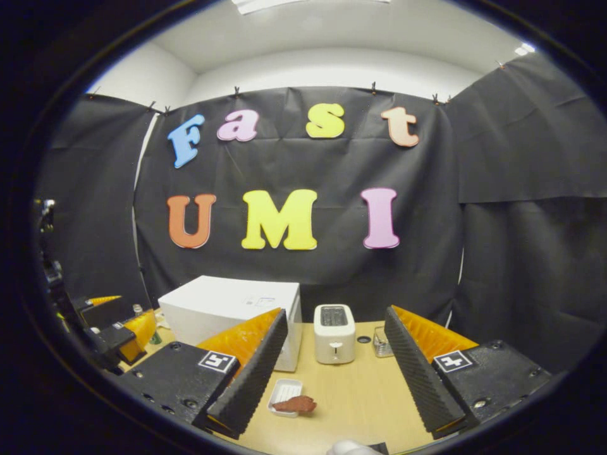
Guess how far pixel (432, 191) is from the lens.
A. 0.20 m B. 0.82 m C. 0.41 m
Answer: B. 0.82 m
Guess how far pixel (442, 221) is from the lens.
A. 0.25 m B. 0.45 m C. 0.80 m
Answer: C. 0.80 m
Guess how far pixel (243, 266) is from the lens.
A. 1.53 m B. 0.60 m C. 0.95 m
Answer: C. 0.95 m
Guess how far pixel (305, 192) is from the lens.
A. 1.58 m B. 0.33 m C. 0.94 m D. 0.56 m
Answer: C. 0.94 m
Guess how far pixel (446, 171) is from the lens.
A. 1.23 m B. 0.78 m
Answer: B. 0.78 m
Guess how far pixel (366, 216) is from the lens.
A. 0.88 m B. 0.49 m C. 0.27 m
Answer: A. 0.88 m
Pixel (310, 81) is less than 2 m from camera, true?
A. No B. Yes
Answer: B. Yes
